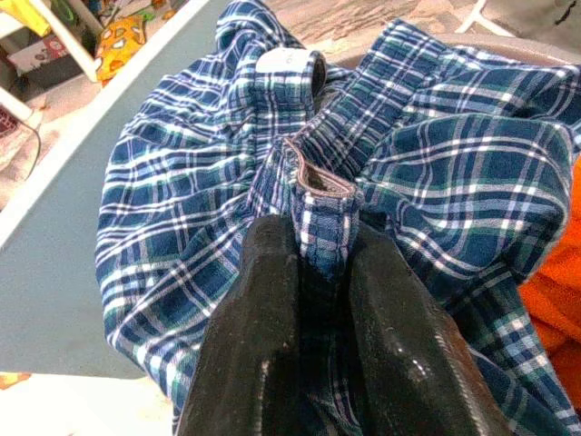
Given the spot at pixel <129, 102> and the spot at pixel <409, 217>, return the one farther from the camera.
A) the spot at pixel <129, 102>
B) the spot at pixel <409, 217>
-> A)
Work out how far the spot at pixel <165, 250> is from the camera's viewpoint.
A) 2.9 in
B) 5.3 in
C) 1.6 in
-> B)
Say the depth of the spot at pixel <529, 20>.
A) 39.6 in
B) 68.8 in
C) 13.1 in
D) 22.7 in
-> A)
